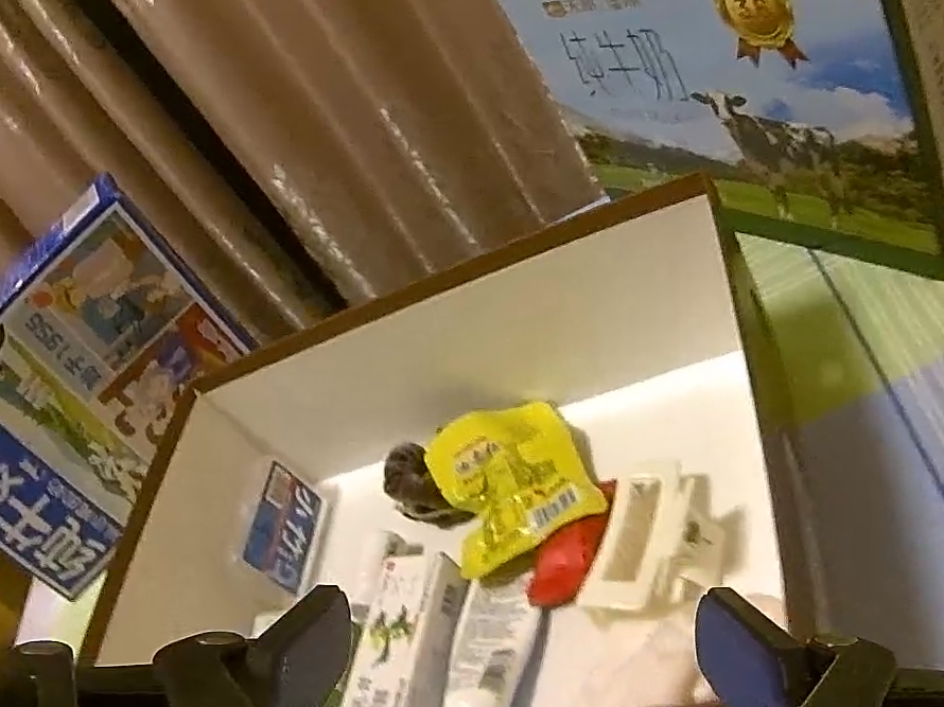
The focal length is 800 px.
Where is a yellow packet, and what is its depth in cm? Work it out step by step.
Position in the image: (510, 465)
Opposite edges: (455, 505), (575, 442)
Size in the image = √((575 - 455)² + (505 - 442)²) = 136 px
Real size ≈ 7.2 cm
Depth = focal length × real size / size in the image = 800 × 7.2 / 136 = 42.4 cm
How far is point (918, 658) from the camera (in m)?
0.278
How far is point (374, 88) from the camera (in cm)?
132.7
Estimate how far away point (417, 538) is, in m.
0.459
